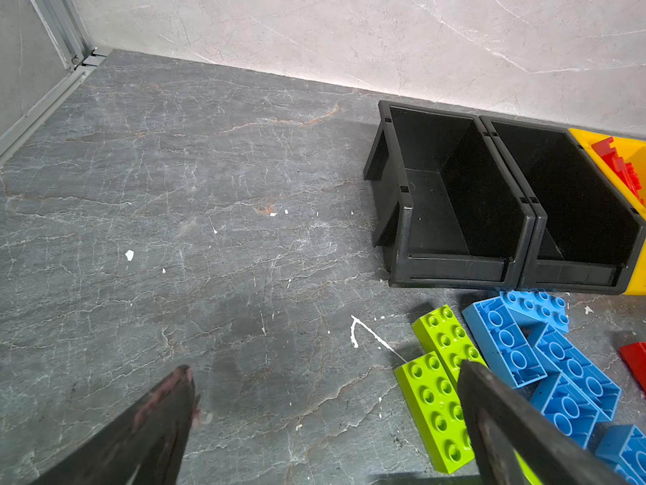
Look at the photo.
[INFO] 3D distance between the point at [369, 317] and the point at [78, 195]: 12in.
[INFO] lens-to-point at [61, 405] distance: 7in.
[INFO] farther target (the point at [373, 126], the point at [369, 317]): The point at [373, 126].
